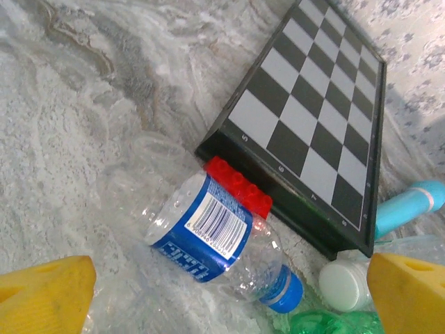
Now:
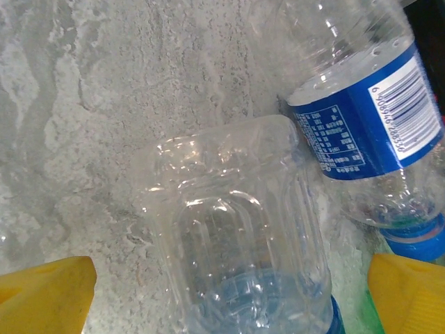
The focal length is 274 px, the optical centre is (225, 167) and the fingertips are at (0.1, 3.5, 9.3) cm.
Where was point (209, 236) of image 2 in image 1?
out of view
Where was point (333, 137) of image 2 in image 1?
[180, 259]
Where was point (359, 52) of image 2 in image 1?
[170, 204]
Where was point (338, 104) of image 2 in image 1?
[170, 240]
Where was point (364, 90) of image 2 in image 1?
[182, 228]
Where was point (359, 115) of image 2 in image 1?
[187, 243]
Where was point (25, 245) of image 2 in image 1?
out of view
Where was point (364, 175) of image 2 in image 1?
[213, 276]
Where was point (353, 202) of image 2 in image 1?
[223, 291]
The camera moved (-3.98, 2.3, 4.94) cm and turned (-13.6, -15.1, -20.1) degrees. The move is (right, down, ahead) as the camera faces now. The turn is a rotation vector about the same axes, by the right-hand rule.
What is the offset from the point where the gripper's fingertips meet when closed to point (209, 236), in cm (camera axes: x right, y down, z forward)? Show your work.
In image 1: out of view, so can't triangulate
Estimated depth ≈ 12.4 cm
Right of the camera = (x - centre x) × depth / focal length = (209 - 225) × 12.4 / 274 = -0.7 cm
Down from the camera = (y - centre y) × depth / focal length = (236 - 167) × 12.4 / 274 = 3.1 cm
Offset = (right, down, depth) - fingertips = (-0.7, 3.1, 12.4) - (0.1, 3.5, 9.3) = (-0.8, -0.4, 3.1) cm
Is that point where the fingertips would close? no
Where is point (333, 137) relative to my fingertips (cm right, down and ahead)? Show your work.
In image 1: (180, 259)
Lens distortion: small
Without the rotation = (180, 259) rotated by (13.6, 15.1, 20.1) degrees = (236, 183)
Parallax in x = 236 - 333 = -97 px
Pixels from centre = 236 - 225 = 11 px
Depth = (focal length × move right - pixels from centre × move ahead) / parallax = (274 × (-3.98) - 11 × 4.94) / (-97) = (-1090.52 - 54.34) / (-97) = -1144.86 / (-97) = 11.8 cm
Right of the camera = (x - centre x) × depth / focal length = (333 - 225) × 11.8 / 274 = 4.7 cm
Down from the camera = (y - centre y) × depth / focal length = (137 - 167) × 11.8 / 274 = -1.3 cm
Offset = (right, down, depth) - fingertips = (4.7, -1.3, 11.8) - (0.1, 3.5, 9.3) = (4.6, -4.8, 2.5) cm
Is that point where the fingertips would close? no
